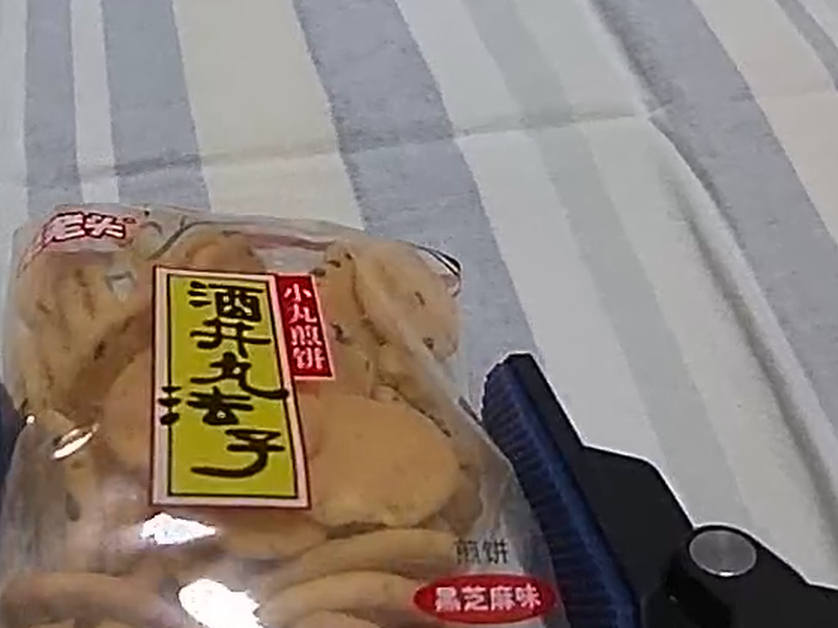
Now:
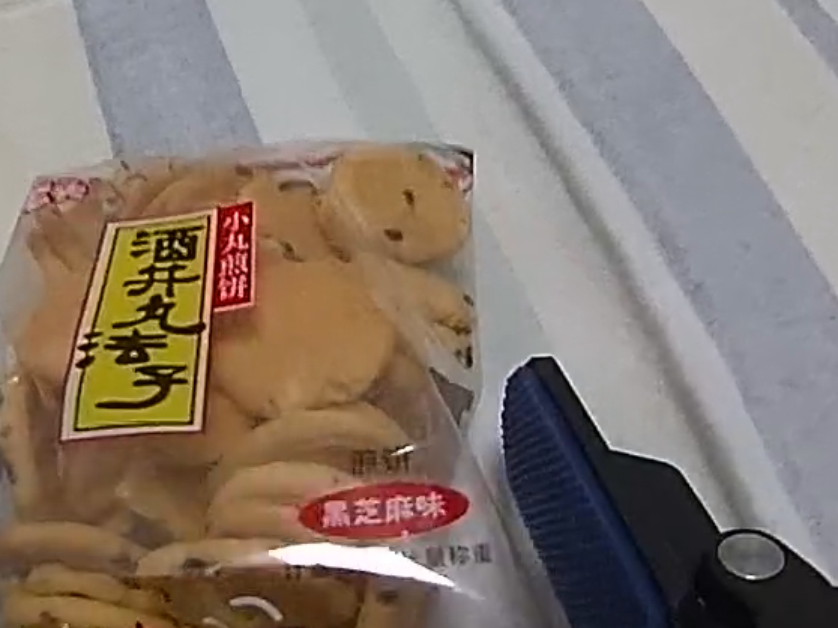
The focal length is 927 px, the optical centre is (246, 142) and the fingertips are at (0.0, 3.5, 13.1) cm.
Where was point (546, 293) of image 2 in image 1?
[762, 498]
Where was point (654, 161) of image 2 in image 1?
out of view
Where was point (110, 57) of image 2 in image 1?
[390, 232]
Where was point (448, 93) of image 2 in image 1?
[684, 313]
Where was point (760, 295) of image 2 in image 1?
out of view
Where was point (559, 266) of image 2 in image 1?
[772, 473]
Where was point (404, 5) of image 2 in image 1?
[649, 221]
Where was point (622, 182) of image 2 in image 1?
[826, 412]
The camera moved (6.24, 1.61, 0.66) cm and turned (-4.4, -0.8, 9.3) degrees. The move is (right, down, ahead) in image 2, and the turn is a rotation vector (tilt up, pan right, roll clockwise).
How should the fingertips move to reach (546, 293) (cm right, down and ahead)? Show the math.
In image 1: (762, 498)
Lens distortion: too large to triangulate
Estimated depth ≈ 14.9 cm
Right of the camera ≈ 5.1 cm
Down from the camera ≈ 2.5 cm
From the fingertips = (right, down, depth) − fingertips = (5.1, 2.5, 14.9) − (0.0, 3.5, 13.1) = (5.1, -1.0, 1.8) cm
Between the fingers? no
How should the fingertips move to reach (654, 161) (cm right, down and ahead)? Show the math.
In image 1: out of view, so can't triangulate
Estimated depth ≈ 16.1 cm
Right of the camera ≈ 7.6 cm
Down from the camera ≈ 0.4 cm
From the fingertips = (right, down, depth) − fingertips = (7.6, 0.4, 16.1) − (0.0, 3.5, 13.1) = (7.6, -3.1, 3.0) cm
Between the fingers? no
